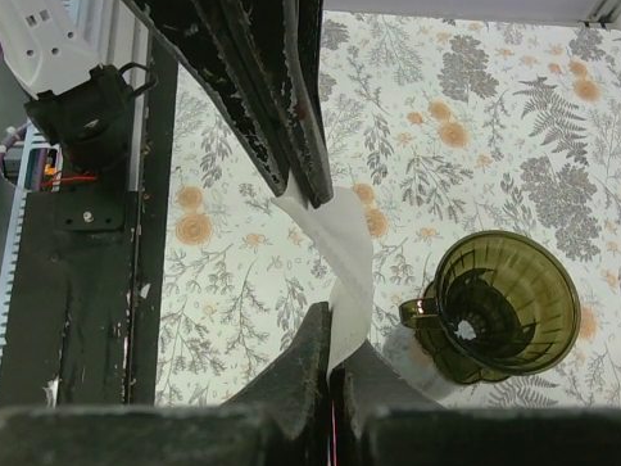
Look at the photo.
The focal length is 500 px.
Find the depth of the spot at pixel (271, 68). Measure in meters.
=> 0.10 meters.
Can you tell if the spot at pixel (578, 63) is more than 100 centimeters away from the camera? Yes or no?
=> No.
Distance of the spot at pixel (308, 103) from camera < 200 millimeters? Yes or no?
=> Yes.
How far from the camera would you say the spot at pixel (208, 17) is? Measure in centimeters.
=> 9 centimeters.
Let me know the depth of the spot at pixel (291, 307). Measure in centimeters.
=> 54 centimeters.
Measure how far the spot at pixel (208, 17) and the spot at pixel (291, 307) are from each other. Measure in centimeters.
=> 47 centimeters.
